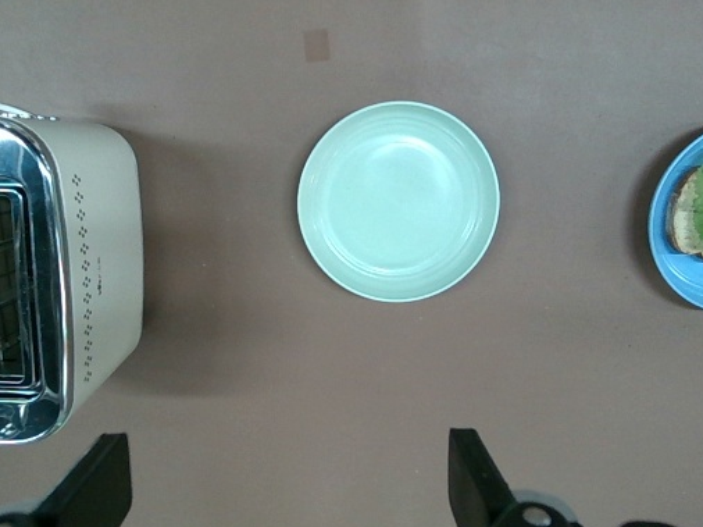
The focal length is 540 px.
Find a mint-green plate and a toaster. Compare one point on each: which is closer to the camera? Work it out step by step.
Mint-green plate: pixel (398, 192), depth ~ 54.3 cm
Toaster: pixel (34, 195), depth ~ 37.0 cm
Depths: 37.0 < 54.3
Closer to the camera: toaster
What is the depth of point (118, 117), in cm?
53.7
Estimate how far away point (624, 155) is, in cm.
54.3
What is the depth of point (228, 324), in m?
0.576
